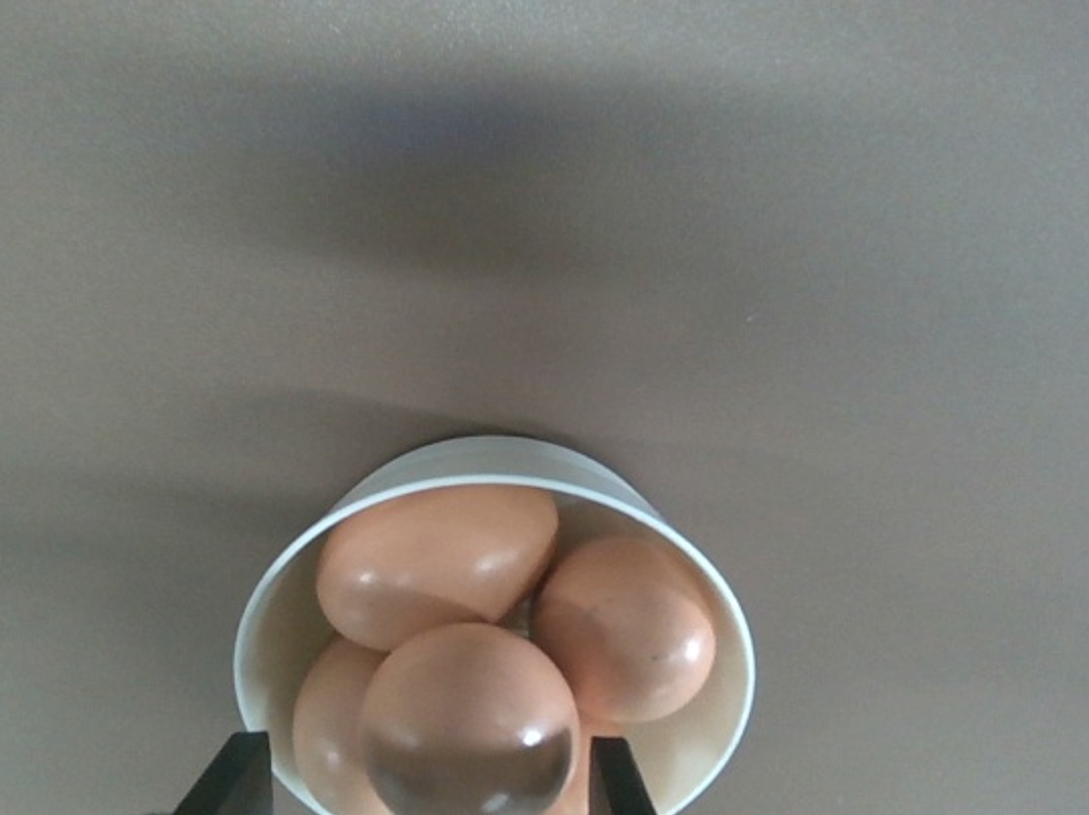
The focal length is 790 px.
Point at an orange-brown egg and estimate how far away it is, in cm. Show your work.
Position in the image: (618, 611)
Endpoints: (576, 548), (680, 707)
Span in the image = sqrt((680 - 576)^2 + (707 - 548)^2) = 190 px
Real span ≈ 4.2 cm
Depth = focal length * real span / span in the image = 790 * 4.2 / 190 = 17.5 cm
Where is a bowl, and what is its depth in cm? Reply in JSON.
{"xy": [681, 749], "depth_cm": 19.4}
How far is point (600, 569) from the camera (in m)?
0.174
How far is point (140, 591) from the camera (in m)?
0.220
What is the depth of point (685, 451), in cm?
19.8
